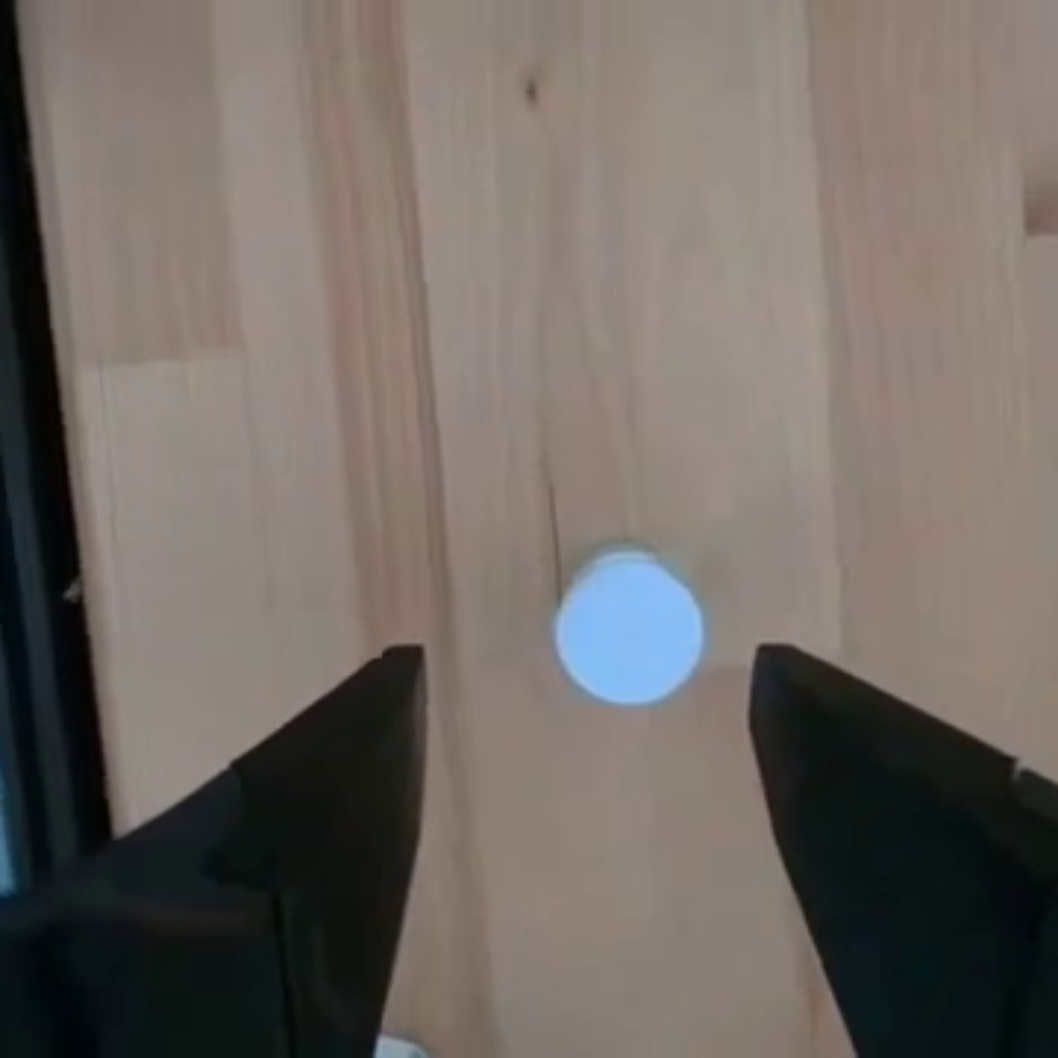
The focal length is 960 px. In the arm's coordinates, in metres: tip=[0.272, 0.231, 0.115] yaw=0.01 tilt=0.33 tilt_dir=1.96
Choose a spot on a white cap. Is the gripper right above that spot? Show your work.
White cap: at (630, 621)
Spot straight below the gripper: (626, 611)
Error right in the picture ~ 0.001 m
Error up in the picture ~ -0.002 m
Picture right, in the arm's axes = (cos(yaw), sin(yaw)) = (cos(0.01), sin(0.01)) = (1.000, 0.010)
Picture up, in the arm's axes = (-sin(yaw), cos(yaw)) = (-0.010, 1.000)
Move = error right * picture right + error up * picture up = 0.001 * (1.000, 0.010) + (-0.002) * (-0.010, 1.000) = (0.001, -0.002) m
Goal = tip + move = (0.272, 0.231) + (0.001, -0.002) = (0.273, 0.229) m
Length of the move = sqrt(0.001**2 + (-0.002)**2) = 0.002 m
Lined up (within 0.02 m)? 0.002 < 0.02, so yes
